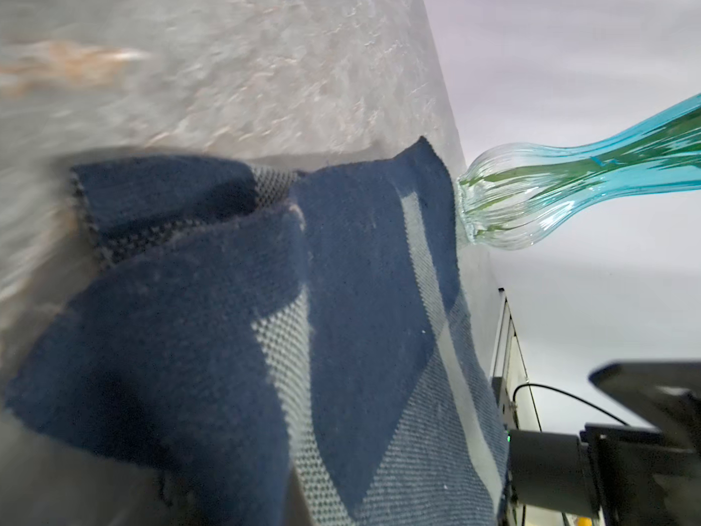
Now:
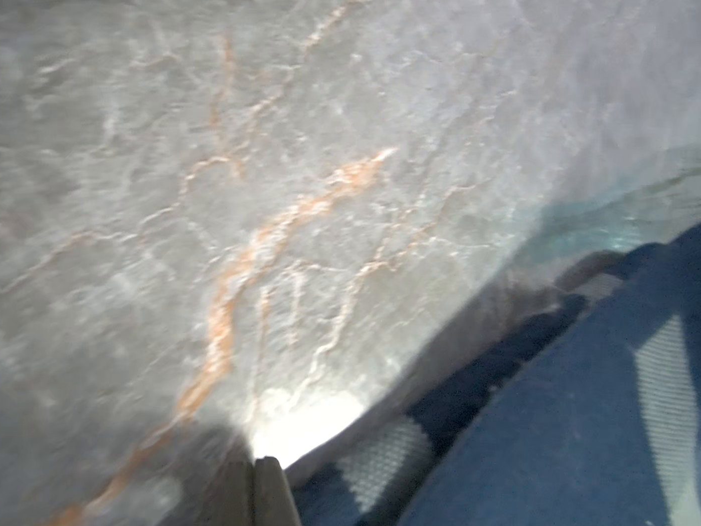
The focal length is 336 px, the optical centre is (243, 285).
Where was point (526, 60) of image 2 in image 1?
[303, 37]
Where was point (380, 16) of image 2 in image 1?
out of view
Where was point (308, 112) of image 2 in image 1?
out of view
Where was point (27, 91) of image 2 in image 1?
out of view
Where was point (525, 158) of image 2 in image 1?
[305, 126]
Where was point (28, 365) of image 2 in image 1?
out of view
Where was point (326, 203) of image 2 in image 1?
[14, 80]
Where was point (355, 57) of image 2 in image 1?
out of view
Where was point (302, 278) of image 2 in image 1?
out of view
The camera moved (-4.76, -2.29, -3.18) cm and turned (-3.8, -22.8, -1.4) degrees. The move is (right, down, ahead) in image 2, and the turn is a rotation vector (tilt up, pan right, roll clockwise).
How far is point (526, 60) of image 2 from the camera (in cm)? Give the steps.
Match in image 1: (303, 37)
Lens distortion: small, but non-square pixels can throw off triangulation
Estimated depth: about 17.5 cm
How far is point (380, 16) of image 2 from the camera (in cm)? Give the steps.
Match in image 1: out of view, so can't triangulate
Estimated depth: about 13.7 cm
